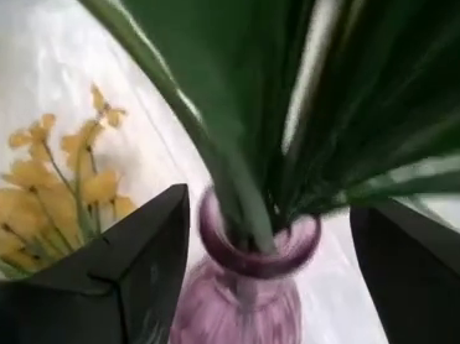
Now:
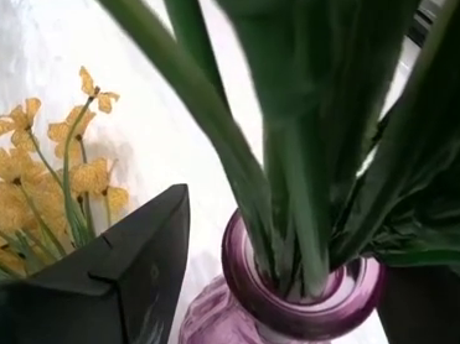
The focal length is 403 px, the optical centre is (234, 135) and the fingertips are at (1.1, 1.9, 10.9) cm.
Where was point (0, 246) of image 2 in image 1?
[18, 249]
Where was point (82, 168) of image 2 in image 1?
[92, 179]
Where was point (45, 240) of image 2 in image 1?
[58, 243]
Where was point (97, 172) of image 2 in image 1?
[106, 182]
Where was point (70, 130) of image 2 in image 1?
[81, 142]
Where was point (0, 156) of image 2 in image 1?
[19, 167]
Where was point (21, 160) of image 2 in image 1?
[38, 170]
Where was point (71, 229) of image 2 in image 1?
[82, 234]
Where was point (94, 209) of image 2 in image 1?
[103, 217]
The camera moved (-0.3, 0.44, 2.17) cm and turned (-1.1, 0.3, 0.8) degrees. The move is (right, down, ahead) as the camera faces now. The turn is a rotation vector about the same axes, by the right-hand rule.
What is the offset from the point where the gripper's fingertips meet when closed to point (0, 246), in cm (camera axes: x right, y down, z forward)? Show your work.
Same point in image 1: (18, 249)
Lens distortion: small
With the camera's turn undone = (18, 249) rotated by (1.1, -0.3, -0.8) degrees = (18, 244)
Shift in x = 18 − 0 = 18 px
Pixels from centre = 18 − 234 = -216 px
Depth = (focal length × move right − pixels from centre × move ahead) ÷ shift = (403 × (-0.3) − (-216) × 2.17) ÷ 18 = (-120.9 − (-468.72)) ÷ 18 = 347.82 ÷ 18 = 19.3 cm
Right of the camera ≈ -11.4 cm
Down from the camera ≈ 5.4 cm
Offset = (right, down, depth) − fingertips = (-11.4, 5.4, 19.3) − (1.1, 1.9, 10.9) = (-12.5, 3.5, 8.4) cm
Would the fingertips close on that exact spot? no
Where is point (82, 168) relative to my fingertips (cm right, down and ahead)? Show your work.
Same point in image 1: (92, 179)
Lens distortion: small
With the camera's turn undone = (92, 179) rotated by (1.1, -0.3, -0.8) degrees = (90, 173)
Shift in x = 90 − 82 = 8 px, too small to triangulate
Estimated depth ≈ 21.9 cm
Right of the camera = (x − centre x) × depth ÷ focal length = (82 − 234) × 21.9 ÷ 403 = -8.3 cm
Down from the camera = (y − centre y) × depth ÷ focal length = (168 − 135) × 21.9 ÷ 403 = 1.8 cm
Offset = (right, down, depth) − fingertips = (-8.3, 1.8, 21.9) − (1.1, 1.9, 10.9) = (-9.4, -0.1, 11.0) cm
Would the fingertips close on that exact spot? no
